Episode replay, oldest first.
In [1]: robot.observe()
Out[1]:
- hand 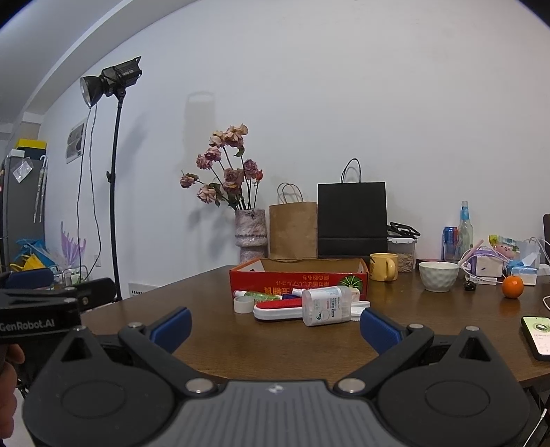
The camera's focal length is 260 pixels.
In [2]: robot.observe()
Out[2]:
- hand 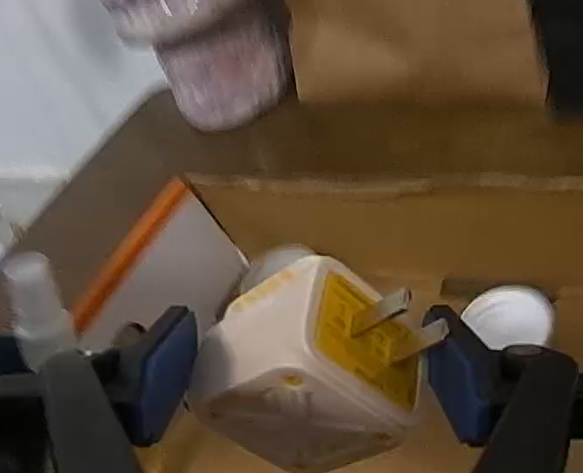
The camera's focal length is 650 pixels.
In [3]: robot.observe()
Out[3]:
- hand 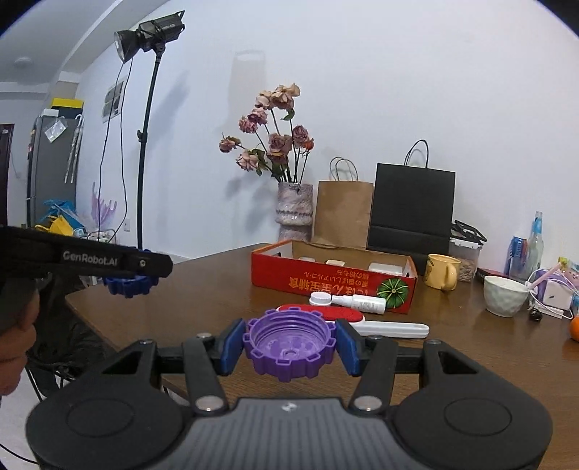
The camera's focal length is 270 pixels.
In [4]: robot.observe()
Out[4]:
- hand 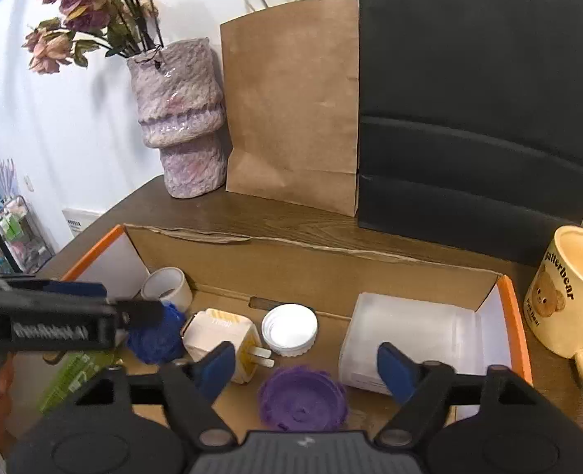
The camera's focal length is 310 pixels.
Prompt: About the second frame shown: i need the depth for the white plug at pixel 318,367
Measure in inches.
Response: 4.4

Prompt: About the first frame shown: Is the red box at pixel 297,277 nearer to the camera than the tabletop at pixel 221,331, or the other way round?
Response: tabletop

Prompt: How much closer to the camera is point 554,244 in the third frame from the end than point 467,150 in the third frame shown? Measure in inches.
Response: 17.5

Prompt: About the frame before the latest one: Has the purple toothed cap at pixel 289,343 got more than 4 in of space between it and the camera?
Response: yes

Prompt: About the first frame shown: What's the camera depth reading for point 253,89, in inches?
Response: 44.9

